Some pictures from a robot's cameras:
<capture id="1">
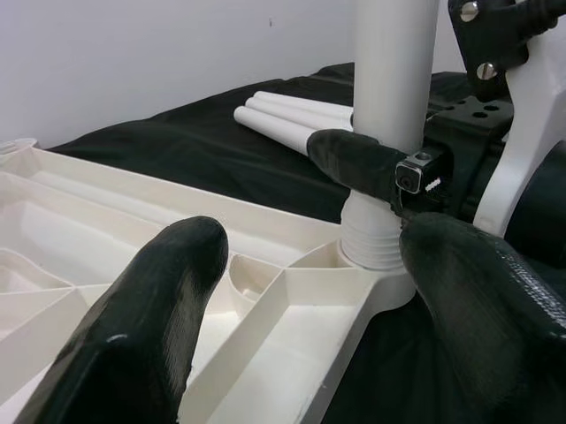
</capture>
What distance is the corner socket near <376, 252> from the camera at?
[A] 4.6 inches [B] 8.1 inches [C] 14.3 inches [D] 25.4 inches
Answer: B
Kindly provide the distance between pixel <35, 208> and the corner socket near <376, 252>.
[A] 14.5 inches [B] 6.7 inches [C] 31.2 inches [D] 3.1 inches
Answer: A
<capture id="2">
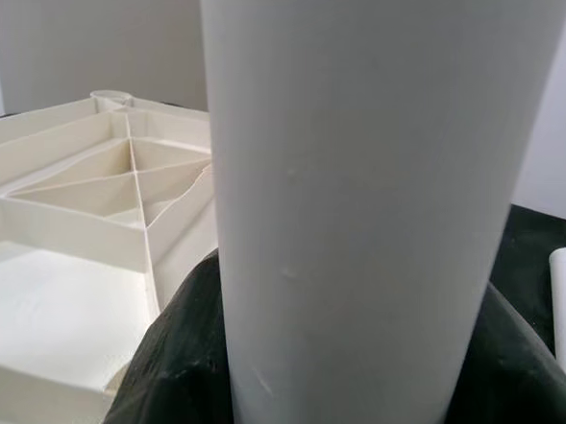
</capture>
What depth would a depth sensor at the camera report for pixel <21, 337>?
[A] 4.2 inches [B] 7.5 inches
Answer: B
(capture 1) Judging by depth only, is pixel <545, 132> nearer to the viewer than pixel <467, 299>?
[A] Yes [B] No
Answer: B
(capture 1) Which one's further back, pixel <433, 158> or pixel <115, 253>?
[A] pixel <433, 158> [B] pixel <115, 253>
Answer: B
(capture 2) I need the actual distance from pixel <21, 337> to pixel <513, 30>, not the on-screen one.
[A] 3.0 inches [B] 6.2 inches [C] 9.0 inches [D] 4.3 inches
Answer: C
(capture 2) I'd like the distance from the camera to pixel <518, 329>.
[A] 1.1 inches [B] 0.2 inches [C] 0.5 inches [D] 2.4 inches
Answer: D
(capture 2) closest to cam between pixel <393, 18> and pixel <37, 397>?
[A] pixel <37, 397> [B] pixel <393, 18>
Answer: B
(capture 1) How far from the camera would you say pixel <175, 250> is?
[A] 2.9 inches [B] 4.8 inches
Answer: A
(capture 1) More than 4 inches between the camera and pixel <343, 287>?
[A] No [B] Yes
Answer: B
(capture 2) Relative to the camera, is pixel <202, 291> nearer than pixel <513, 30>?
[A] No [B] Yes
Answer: A
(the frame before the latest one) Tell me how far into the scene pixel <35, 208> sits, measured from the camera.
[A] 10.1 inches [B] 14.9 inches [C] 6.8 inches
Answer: B
